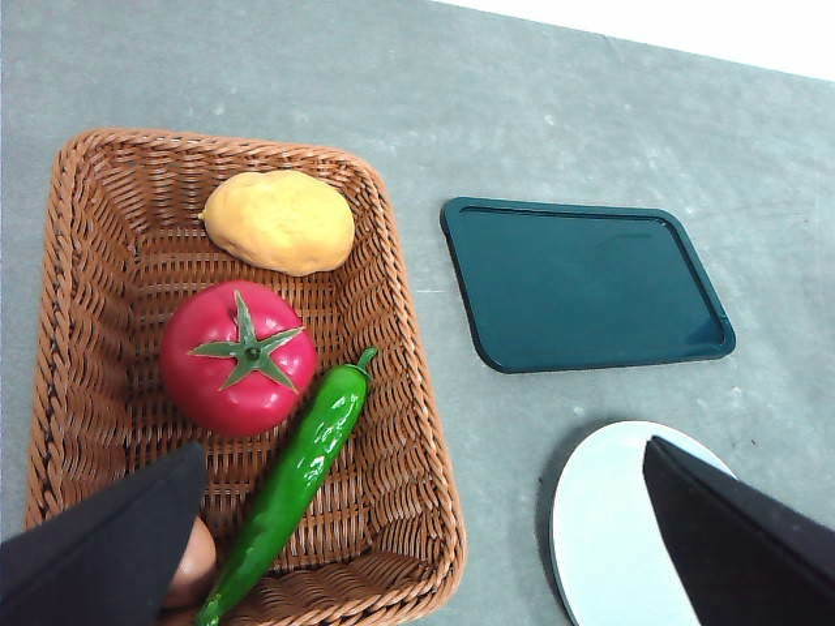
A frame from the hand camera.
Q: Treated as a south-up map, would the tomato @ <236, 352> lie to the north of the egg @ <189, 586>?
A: no
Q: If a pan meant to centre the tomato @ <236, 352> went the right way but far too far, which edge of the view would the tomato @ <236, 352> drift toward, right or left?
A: right
